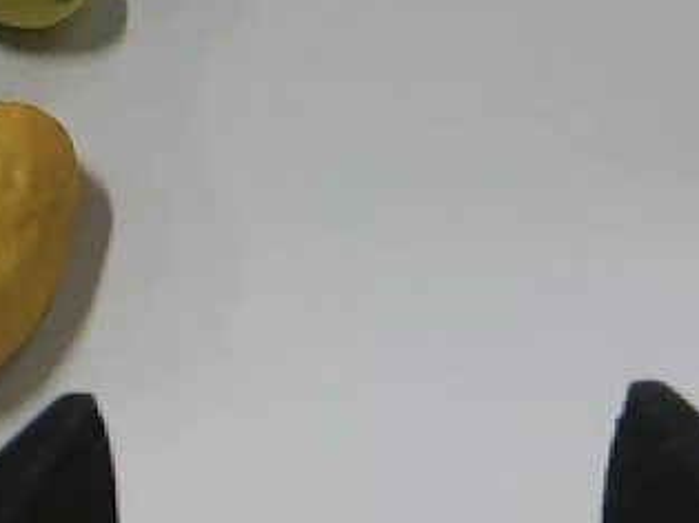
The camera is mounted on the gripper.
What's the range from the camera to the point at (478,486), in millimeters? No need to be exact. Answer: 364
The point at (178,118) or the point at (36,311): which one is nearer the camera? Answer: point at (36,311)
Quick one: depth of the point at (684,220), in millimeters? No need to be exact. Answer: 433
